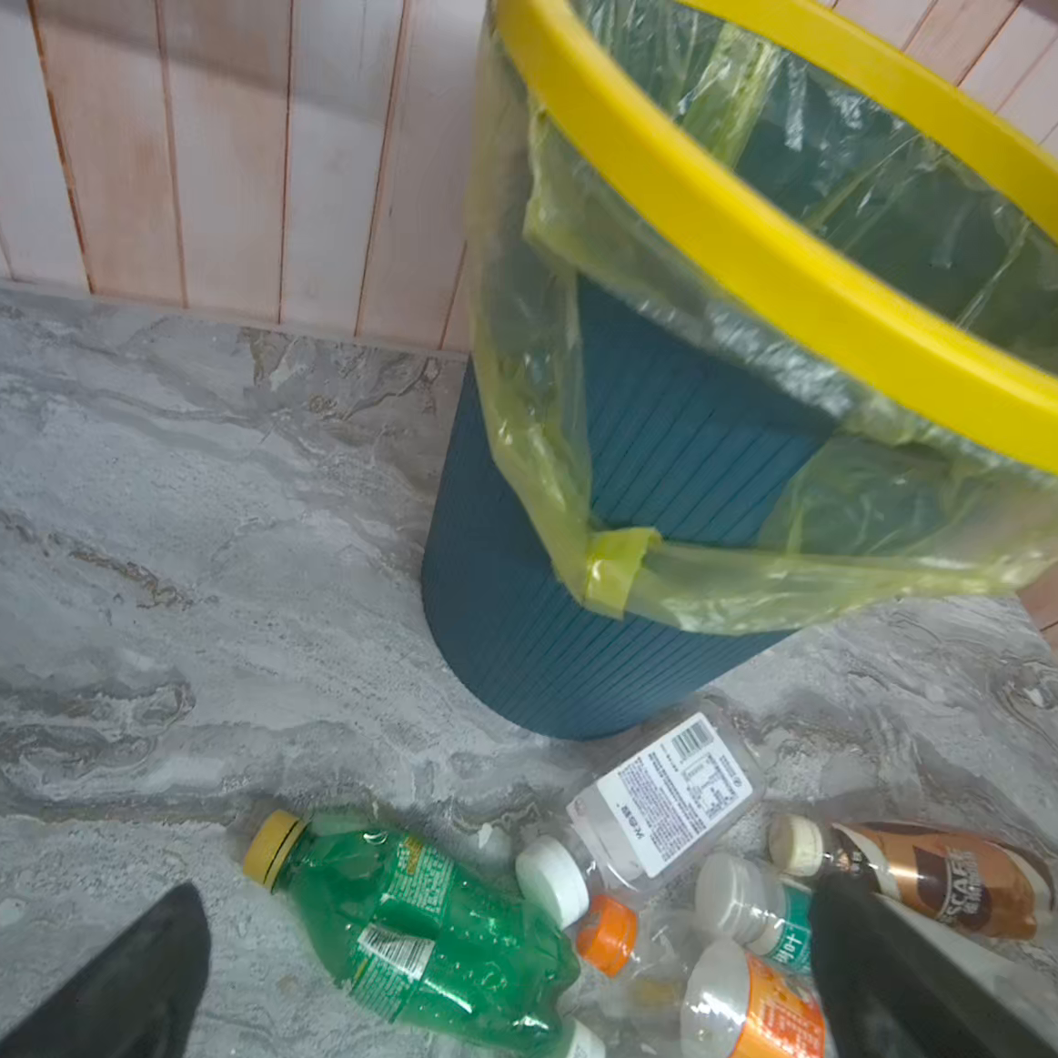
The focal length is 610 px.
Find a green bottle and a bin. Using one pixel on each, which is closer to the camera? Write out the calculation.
Green bottle: pixel (457, 961), depth ≈ 26.7 cm
Bin: pixel (845, 373), depth ≈ 13.0 cm
Depths: 13.0 < 26.7
Closer: bin
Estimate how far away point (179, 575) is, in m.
0.362
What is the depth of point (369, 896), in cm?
28.1
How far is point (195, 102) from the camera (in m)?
0.396
